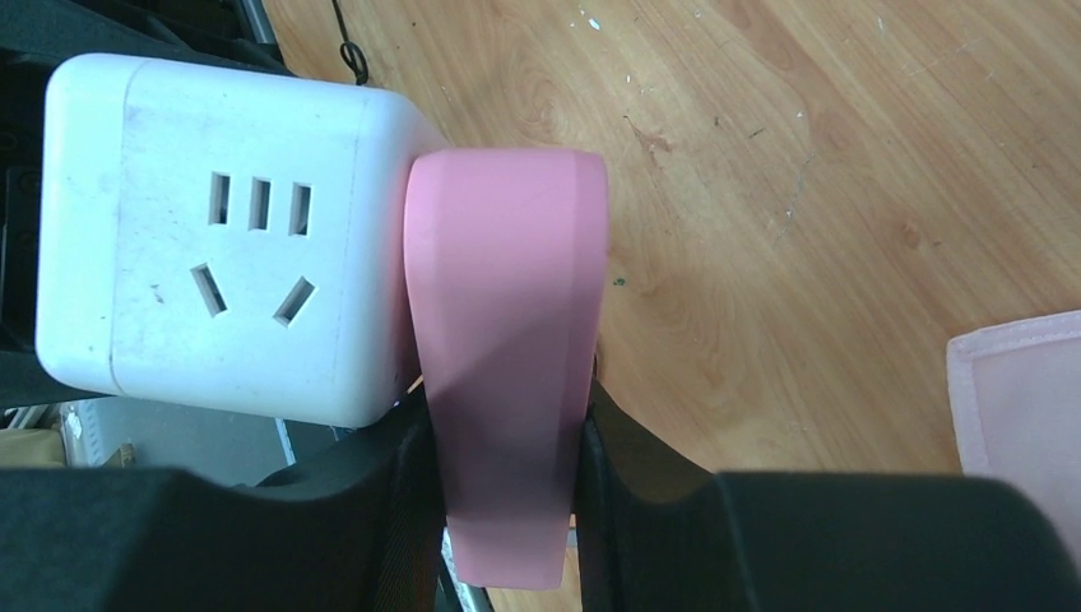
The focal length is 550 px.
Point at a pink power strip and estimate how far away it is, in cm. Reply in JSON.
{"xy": [505, 207], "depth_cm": 7.9}
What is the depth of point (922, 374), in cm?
19.4
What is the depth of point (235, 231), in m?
0.083
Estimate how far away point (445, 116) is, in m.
0.333
